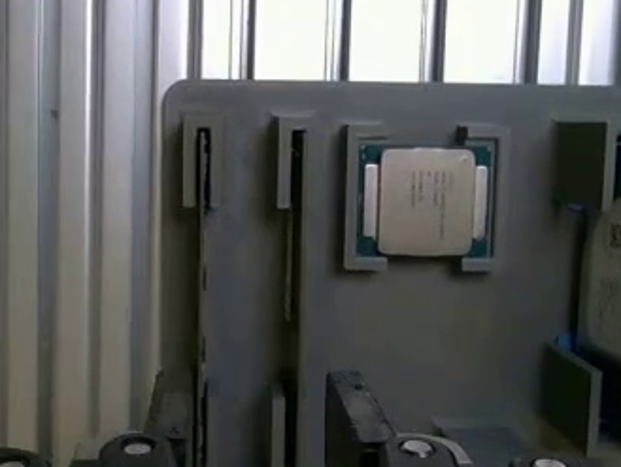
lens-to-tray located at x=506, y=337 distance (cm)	32.8
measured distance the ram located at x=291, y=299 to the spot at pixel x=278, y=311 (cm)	1.3
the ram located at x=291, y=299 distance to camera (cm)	30.3
